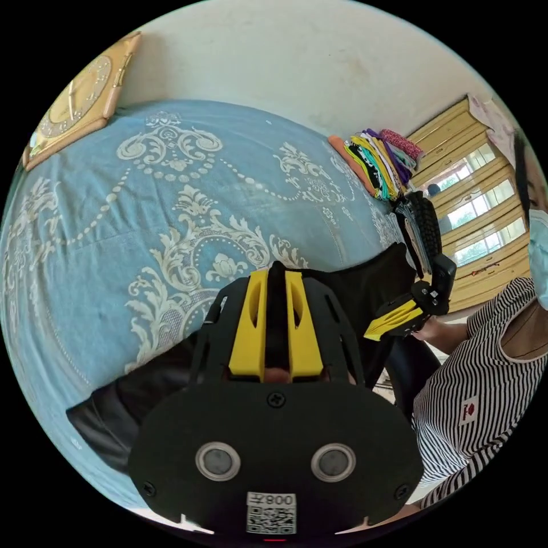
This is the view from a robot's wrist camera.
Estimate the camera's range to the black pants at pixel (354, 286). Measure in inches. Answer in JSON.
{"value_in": 13.4}
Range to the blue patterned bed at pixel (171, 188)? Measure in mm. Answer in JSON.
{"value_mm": 218}
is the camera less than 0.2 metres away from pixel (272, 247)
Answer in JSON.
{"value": false}
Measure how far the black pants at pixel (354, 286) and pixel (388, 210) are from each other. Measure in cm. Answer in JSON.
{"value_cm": 85.8}
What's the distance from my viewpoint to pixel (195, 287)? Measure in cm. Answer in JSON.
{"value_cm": 20.2}
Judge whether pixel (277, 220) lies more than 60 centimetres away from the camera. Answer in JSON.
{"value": false}
